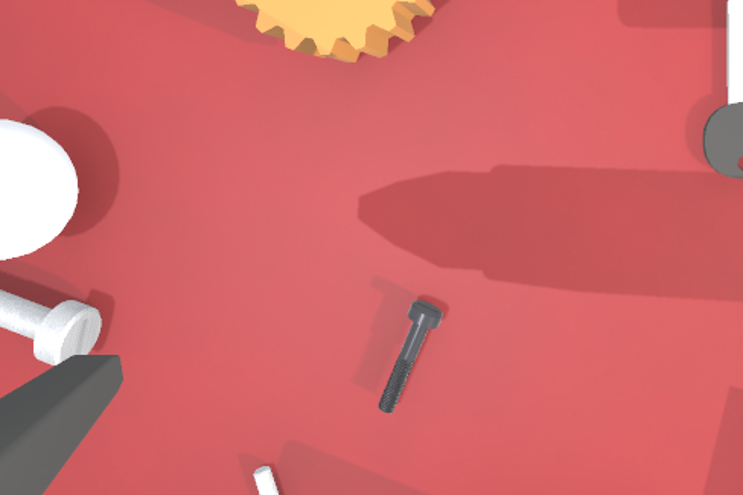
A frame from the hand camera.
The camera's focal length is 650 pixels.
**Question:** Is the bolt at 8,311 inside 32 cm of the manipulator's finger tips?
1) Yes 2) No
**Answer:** 1

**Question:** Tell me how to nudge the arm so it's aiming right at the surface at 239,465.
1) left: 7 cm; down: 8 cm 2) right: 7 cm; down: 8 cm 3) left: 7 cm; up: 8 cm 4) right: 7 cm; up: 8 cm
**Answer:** 1

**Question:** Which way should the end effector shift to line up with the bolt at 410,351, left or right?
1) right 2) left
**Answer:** 2

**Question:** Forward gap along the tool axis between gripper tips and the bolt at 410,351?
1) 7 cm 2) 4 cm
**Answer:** 1

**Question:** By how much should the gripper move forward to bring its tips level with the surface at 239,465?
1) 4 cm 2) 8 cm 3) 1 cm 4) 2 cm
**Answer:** 2

